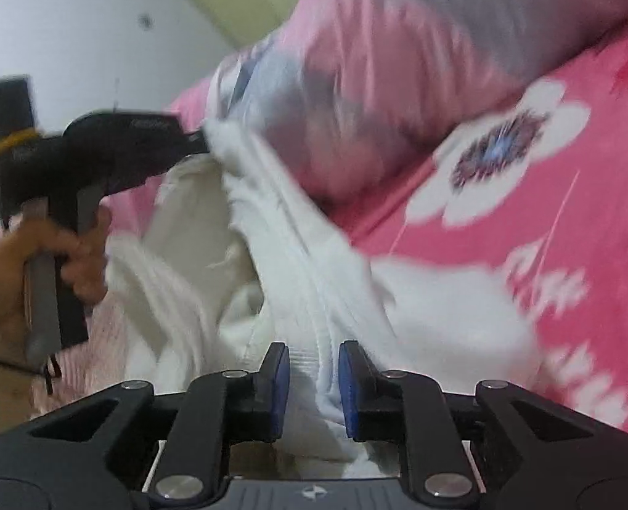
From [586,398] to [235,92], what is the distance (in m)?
0.610

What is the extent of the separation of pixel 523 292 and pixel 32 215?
291 millimetres

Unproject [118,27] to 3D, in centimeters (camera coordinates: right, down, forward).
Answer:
(-94.0, -108.5, 186.8)

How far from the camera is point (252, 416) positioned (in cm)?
8.9

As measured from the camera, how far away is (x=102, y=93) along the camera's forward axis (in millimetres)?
1697

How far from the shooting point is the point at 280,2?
82.60 inches

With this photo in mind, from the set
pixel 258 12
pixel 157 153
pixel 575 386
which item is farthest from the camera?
pixel 258 12

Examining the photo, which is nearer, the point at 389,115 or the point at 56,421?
the point at 56,421

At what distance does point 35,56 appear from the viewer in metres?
1.514

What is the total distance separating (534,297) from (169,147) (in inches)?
9.30

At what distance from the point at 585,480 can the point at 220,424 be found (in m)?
0.060

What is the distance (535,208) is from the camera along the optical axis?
0.306 m

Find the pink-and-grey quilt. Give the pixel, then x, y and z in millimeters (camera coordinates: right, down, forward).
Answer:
(418, 26), at (131, -287, 519)

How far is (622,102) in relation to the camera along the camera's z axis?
32.4 centimetres

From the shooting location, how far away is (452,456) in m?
0.065

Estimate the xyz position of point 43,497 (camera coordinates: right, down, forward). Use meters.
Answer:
(-0.036, 0.033, 0.048)

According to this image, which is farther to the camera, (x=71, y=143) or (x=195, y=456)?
(x=71, y=143)

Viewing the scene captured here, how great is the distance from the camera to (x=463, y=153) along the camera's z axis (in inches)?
20.51
